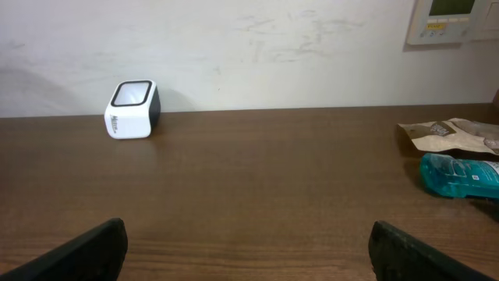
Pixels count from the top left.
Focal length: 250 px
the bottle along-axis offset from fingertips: 20 centimetres
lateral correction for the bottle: Right
